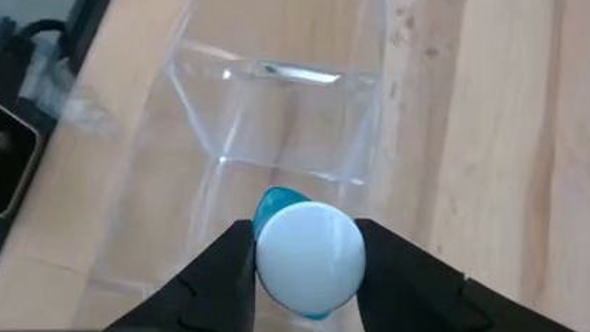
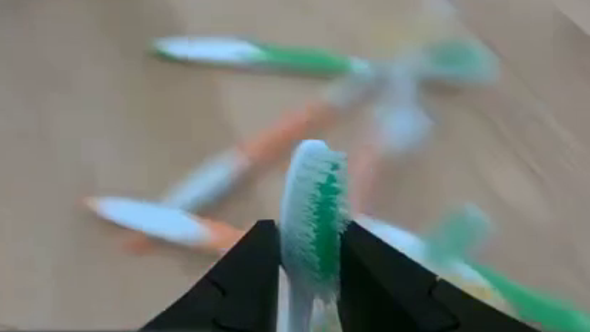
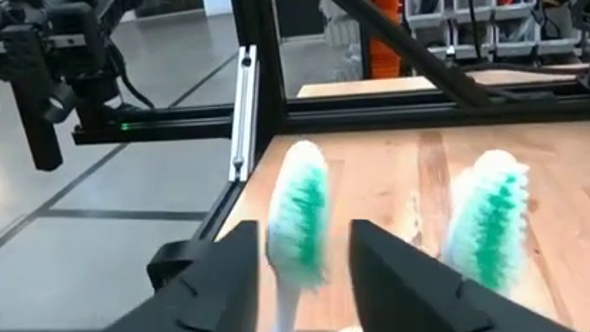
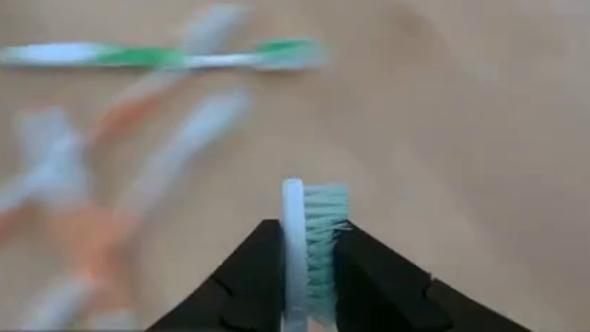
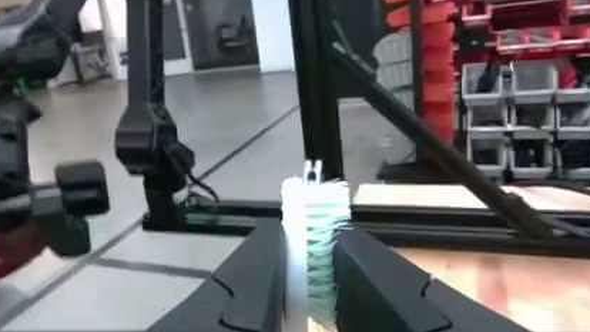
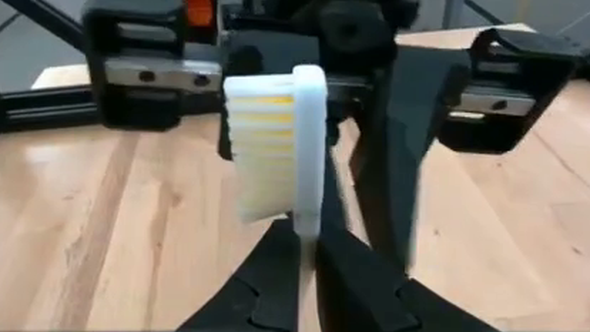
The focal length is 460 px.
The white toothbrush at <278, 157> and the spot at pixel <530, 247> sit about 343 millimeters from each other.
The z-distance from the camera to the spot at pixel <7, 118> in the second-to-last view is 381 millimeters.
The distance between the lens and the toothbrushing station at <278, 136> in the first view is 215 millimeters.
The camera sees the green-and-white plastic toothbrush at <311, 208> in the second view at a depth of 101 millimeters.
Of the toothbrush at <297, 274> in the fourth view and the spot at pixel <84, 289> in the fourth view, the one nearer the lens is the toothbrush at <297, 274> in the fourth view.
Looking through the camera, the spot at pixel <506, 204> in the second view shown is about 208 millimeters away.
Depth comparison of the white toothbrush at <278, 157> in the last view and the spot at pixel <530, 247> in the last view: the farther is the spot at pixel <530, 247> in the last view.
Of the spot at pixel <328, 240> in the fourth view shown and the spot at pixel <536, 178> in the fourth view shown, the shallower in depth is the spot at pixel <328, 240> in the fourth view shown.
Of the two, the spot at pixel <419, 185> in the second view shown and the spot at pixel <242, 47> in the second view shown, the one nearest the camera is the spot at pixel <419, 185> in the second view shown.
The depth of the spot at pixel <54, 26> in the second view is 292 millimeters.
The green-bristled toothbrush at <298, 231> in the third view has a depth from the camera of 118 millimeters.
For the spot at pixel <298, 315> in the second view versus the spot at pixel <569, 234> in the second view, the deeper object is the spot at pixel <569, 234> in the second view.
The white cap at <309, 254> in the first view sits 92 millimeters from the camera.
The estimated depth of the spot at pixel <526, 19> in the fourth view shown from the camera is 248 millimeters.
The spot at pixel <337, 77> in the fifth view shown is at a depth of 503 millimeters.
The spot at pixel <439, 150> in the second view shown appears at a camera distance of 223 millimeters.
